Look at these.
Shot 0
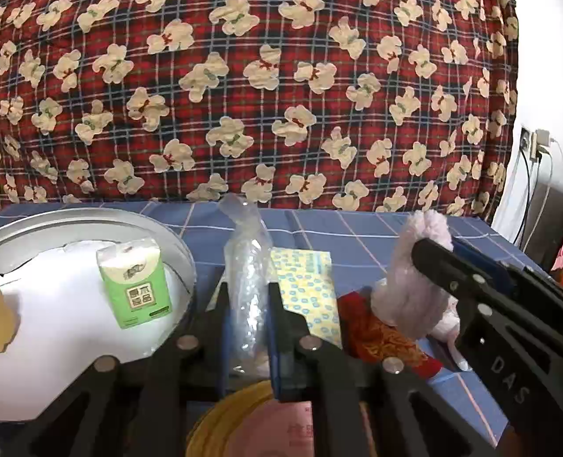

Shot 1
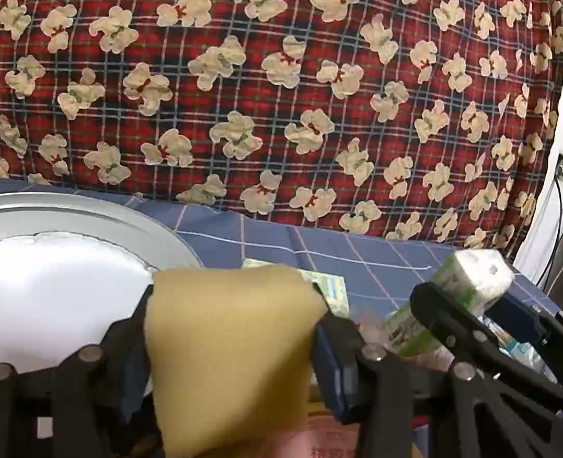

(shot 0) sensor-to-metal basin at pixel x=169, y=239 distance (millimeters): 229
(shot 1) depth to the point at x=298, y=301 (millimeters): 100
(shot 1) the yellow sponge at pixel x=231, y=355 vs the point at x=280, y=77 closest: yellow sponge at pixel x=231, y=355
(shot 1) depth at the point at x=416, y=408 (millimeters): 71
